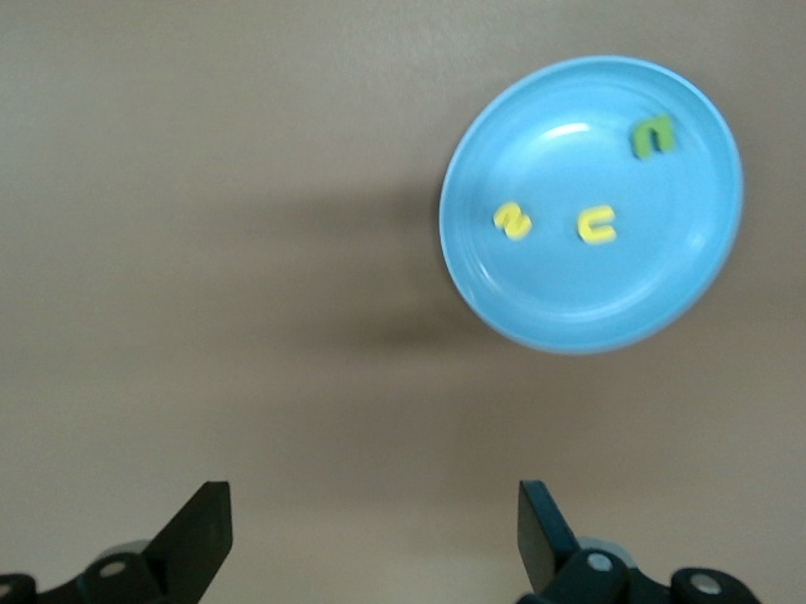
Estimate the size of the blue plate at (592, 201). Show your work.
Actual size ≈ 19.6 cm
Edge pixels: (479, 315), (702, 93)
Size in the image = √((702 - 479)² + (315 - 93)²) = 315 px
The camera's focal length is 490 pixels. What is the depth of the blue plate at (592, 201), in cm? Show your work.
Distance from the camera = focal length × actual size / size in the image = 490 × 19.6 / 315 = 30.5 cm
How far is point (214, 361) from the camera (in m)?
0.41
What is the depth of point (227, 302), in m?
0.39
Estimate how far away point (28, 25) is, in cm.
32.3
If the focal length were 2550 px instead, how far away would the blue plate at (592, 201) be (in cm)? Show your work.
Distance from the camera = focal length × actual size / size in the image = 2550 × 19.6 / 315 = 158.7 cm
